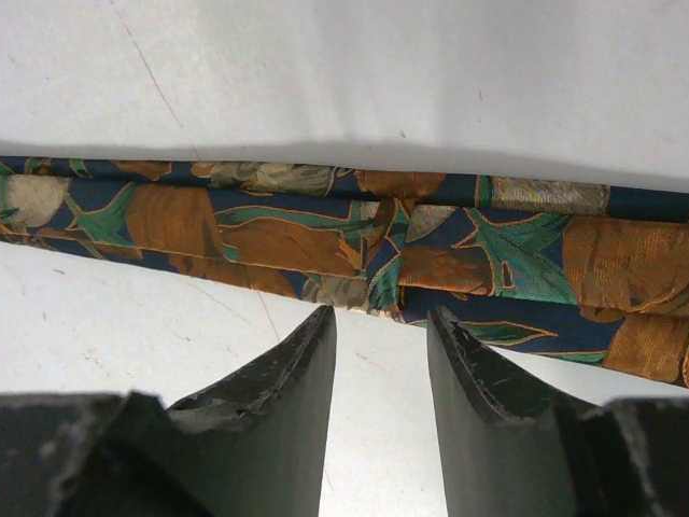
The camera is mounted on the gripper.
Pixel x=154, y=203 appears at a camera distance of 21 centimeters.
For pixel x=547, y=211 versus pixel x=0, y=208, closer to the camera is pixel x=547, y=211.
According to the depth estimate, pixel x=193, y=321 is 24 centimeters from the camera.
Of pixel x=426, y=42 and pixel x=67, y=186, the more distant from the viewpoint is pixel x=67, y=186.
